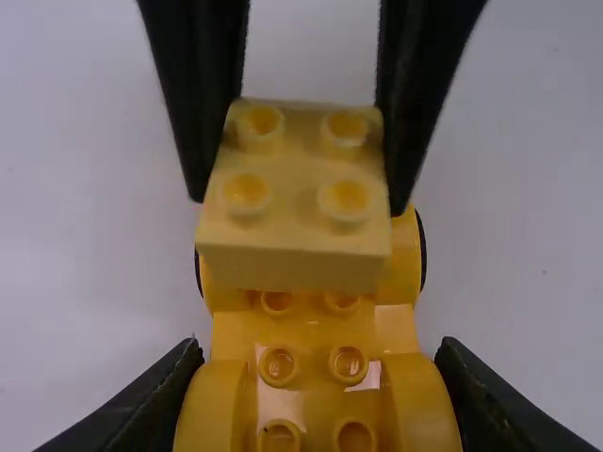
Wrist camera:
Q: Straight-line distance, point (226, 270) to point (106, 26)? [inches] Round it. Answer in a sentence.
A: Point (226, 270) and point (106, 26) sit about 7 inches from each other.
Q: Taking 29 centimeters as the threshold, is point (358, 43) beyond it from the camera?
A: nope
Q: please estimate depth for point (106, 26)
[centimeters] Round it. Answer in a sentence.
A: Seen from the camera, point (106, 26) lies at a depth of 19 centimeters.
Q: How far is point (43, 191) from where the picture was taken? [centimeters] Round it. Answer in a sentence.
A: Point (43, 191) has a depth from the camera of 14 centimeters.
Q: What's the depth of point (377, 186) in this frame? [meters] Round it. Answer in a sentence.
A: The z-distance from the camera to point (377, 186) is 0.07 meters.
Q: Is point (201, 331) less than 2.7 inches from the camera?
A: nope
